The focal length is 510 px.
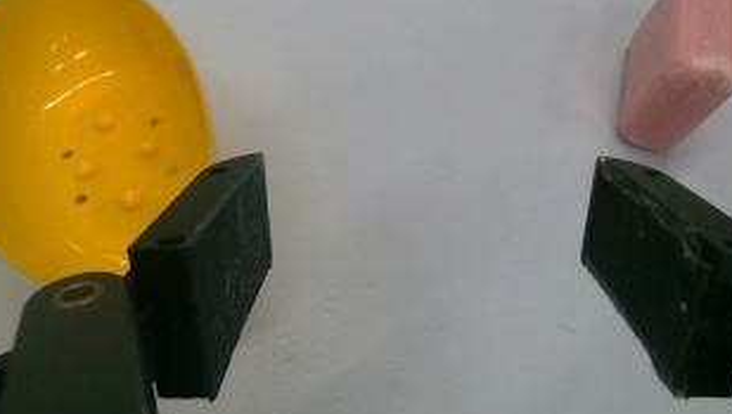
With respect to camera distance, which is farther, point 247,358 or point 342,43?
point 342,43

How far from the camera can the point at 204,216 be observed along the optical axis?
0.082 meters

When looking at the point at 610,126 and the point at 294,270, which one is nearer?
the point at 294,270

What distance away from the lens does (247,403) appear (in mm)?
176

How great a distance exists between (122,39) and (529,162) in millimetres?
175

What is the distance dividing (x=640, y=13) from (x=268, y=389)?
0.278 meters

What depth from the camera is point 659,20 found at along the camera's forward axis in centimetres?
22.9

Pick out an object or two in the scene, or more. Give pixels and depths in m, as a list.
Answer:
- yellow dish (72, 121): 0.195 m
- pink block (681, 55): 0.198 m

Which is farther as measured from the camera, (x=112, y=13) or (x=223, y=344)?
(x=112, y=13)

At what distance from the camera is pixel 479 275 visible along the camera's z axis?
7.94 inches

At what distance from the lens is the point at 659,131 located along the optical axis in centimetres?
22.2

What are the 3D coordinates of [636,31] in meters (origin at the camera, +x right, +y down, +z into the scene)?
(0.142, -0.092, 0.260)

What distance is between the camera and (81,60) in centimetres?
19.9

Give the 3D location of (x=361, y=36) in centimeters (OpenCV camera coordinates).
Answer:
(-0.2, -8.6, 25.8)

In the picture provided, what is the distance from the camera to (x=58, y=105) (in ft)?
0.640

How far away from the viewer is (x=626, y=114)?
231 millimetres

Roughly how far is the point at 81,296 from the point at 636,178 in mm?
95

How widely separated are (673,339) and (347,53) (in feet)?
0.680
